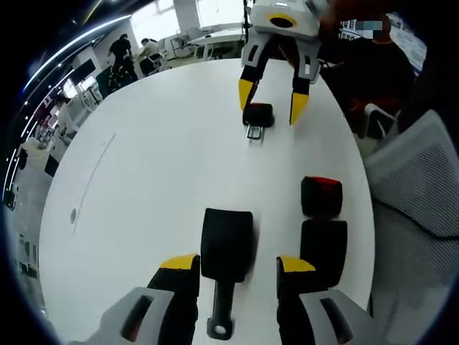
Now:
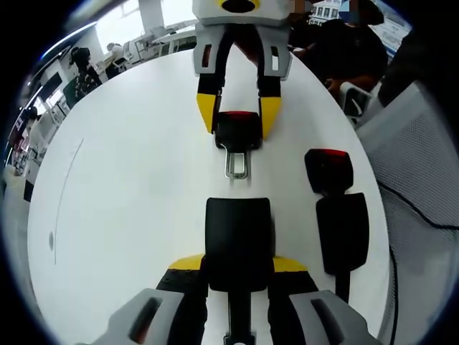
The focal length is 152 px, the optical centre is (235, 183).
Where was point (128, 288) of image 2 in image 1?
[135, 264]
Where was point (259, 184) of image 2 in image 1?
[257, 199]
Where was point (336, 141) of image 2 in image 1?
[340, 168]
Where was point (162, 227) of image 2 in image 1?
[173, 221]
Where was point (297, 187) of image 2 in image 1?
[289, 207]
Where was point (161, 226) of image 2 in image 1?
[172, 219]
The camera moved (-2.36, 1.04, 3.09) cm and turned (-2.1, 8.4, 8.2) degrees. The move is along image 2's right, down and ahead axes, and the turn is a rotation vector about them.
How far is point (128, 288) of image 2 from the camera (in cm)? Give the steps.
Match in image 1: (135, 264)
Lens distortion: too large to triangulate
Depth by eye ≈ 10.8 cm
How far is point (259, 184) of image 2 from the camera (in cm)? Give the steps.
Match in image 1: (257, 199)
Lens distortion: small
Corrected for the turn = (257, 199) rotated by (2.1, -8.4, -8.2) degrees = (236, 192)
Parallax in x = 236 − 259 = -23 px
Pixels from centre = 236 − 235 = 1 px
Depth = (focal length × move right − pixels from centre × move ahead) / parallax = (152 × (-2.36) − 1 × 3.09) / (-23) = (-358.72 − 3.09) / (-23) = -361.81 / (-23) = 15.7 cm
